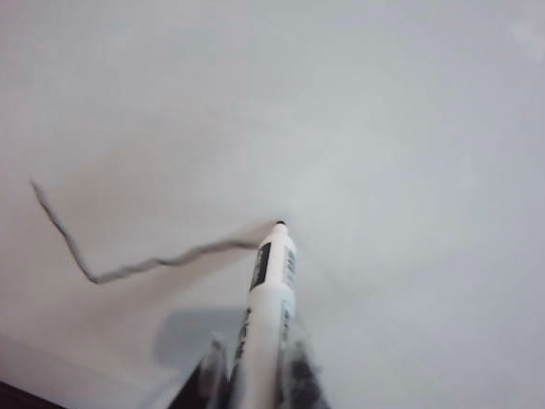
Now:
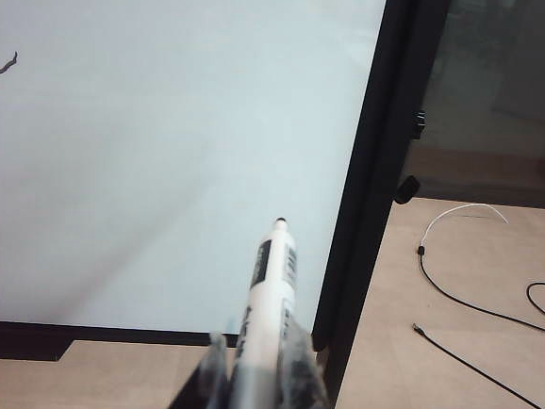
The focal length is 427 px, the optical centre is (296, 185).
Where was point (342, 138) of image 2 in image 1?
out of view
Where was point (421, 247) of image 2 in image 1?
out of view
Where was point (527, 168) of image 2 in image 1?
out of view
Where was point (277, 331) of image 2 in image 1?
moved
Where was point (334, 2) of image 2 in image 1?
out of view
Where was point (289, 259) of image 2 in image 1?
moved
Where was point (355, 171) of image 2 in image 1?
out of view
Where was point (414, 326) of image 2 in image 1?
out of view
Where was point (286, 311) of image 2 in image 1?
moved
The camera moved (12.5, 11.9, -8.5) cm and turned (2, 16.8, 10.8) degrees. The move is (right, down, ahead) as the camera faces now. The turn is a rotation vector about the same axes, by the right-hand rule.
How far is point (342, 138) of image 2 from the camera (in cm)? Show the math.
Same point in image 1: out of view, so can't triangulate
Depth by eye: about 31.1 cm
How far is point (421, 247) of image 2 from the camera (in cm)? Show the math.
Same point in image 1: out of view, so can't triangulate
Depth by eye: about 182.3 cm
